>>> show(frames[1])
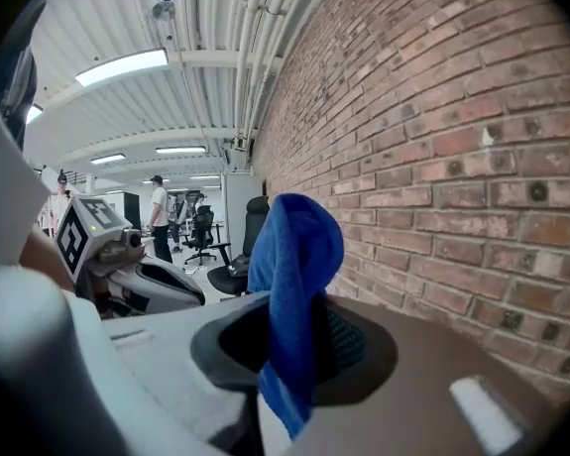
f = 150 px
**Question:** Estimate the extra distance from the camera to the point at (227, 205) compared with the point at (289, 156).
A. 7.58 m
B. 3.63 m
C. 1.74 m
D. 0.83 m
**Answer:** D

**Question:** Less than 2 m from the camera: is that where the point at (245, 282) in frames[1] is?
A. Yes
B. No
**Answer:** A

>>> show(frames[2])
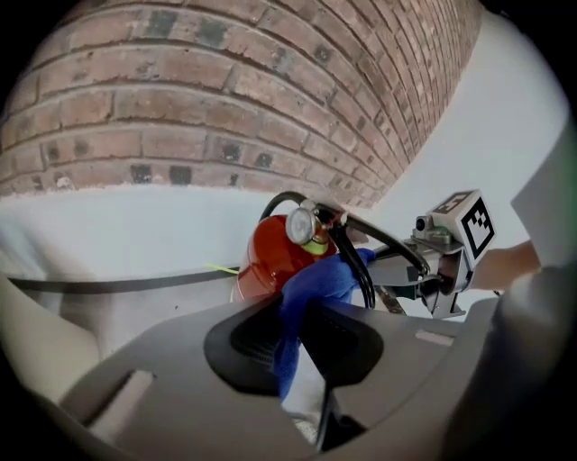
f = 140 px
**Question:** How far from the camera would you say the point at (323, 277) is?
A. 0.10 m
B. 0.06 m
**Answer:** A

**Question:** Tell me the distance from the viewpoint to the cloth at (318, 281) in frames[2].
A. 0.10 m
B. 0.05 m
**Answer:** A

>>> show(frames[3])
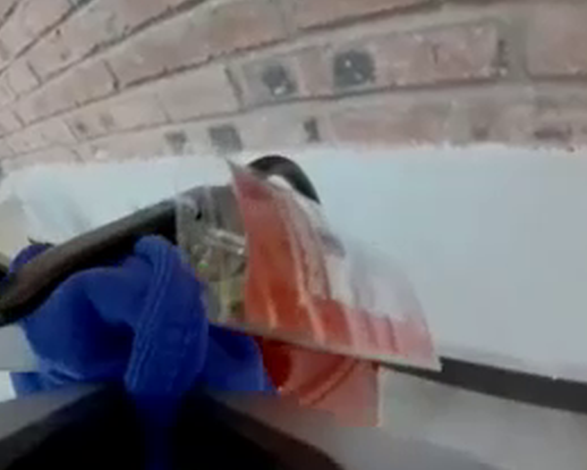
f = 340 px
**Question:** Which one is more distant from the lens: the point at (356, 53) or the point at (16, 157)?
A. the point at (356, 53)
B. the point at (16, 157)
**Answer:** B

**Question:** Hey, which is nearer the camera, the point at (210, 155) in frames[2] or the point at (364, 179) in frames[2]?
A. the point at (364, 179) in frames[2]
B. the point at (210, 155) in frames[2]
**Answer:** B

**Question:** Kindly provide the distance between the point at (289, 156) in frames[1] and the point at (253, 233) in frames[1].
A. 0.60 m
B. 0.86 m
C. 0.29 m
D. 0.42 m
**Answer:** B

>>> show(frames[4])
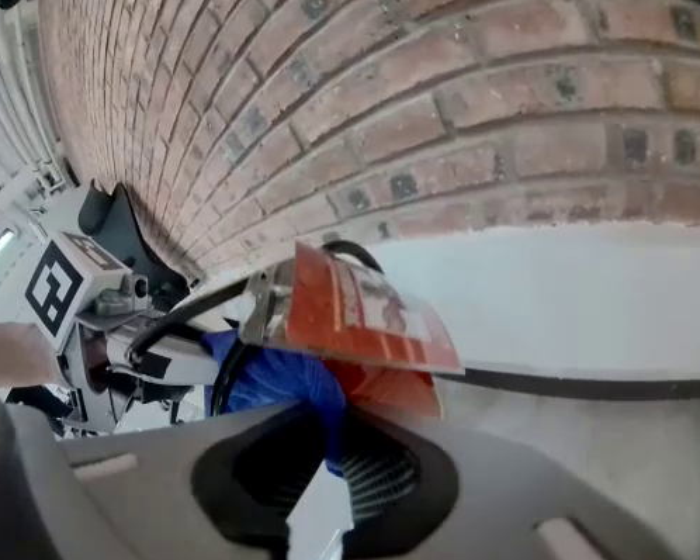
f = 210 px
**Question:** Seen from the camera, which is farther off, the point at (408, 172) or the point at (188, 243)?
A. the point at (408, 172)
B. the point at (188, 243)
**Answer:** B

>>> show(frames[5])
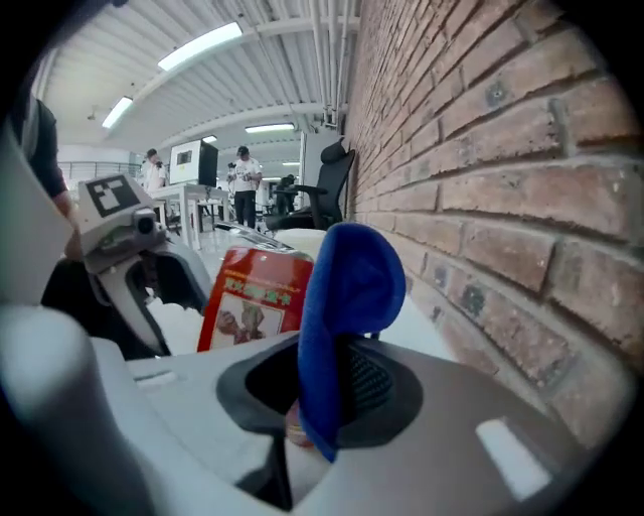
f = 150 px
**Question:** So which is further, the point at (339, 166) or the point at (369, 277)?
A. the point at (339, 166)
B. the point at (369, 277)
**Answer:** A

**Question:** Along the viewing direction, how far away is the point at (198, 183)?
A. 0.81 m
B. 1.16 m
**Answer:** B

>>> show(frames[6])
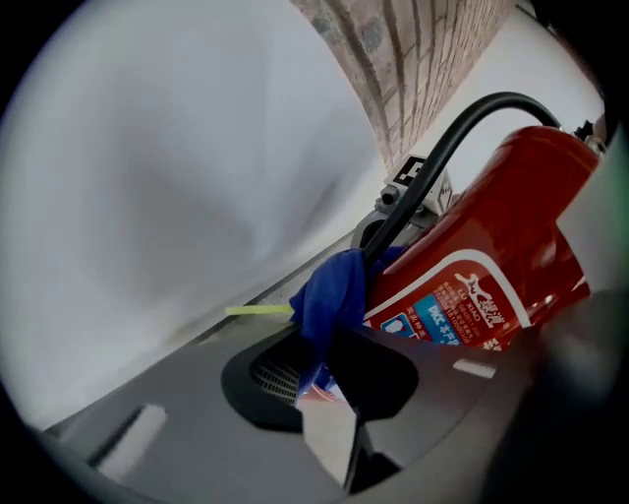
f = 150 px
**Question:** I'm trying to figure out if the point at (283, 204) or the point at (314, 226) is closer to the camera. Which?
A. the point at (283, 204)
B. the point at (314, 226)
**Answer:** A

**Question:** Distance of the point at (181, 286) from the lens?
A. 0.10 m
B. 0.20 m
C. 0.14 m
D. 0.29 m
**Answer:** A

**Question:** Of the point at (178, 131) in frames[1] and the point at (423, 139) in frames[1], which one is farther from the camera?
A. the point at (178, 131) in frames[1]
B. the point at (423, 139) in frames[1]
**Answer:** A

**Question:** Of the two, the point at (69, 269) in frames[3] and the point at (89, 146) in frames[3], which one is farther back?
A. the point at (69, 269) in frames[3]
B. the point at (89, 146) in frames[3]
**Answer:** B

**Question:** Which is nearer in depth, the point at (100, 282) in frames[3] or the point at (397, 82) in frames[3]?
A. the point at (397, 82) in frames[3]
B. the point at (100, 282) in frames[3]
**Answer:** B

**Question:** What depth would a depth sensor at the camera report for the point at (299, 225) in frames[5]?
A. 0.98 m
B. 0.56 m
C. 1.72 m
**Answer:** A

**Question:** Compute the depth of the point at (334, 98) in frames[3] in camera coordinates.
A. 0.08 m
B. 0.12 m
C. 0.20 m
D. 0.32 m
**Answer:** D

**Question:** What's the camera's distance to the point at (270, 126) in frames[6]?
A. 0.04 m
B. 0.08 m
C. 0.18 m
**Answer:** B

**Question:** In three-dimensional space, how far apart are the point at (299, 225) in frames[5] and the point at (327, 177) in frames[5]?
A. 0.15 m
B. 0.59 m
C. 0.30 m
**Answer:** B

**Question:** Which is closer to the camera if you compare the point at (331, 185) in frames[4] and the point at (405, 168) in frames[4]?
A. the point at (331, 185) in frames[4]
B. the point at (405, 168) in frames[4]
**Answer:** B

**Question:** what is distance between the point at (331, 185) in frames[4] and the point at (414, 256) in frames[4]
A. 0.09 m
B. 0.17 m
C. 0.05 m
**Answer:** B

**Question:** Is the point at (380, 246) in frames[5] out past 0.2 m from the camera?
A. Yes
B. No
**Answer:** B

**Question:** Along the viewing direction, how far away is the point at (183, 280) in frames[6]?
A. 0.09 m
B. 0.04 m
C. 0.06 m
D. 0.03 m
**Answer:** A

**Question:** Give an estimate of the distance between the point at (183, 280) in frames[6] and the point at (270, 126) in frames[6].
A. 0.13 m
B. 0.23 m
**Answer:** A

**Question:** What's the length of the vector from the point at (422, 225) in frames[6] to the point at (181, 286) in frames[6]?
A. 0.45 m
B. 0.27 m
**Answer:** B

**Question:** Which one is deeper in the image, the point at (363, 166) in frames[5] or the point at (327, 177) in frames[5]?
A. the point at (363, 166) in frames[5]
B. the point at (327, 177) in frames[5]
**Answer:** B

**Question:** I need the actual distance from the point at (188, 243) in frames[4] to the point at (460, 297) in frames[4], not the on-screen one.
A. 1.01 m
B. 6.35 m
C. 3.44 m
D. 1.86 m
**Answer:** A

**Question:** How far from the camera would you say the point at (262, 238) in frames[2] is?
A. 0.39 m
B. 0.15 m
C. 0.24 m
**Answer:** B

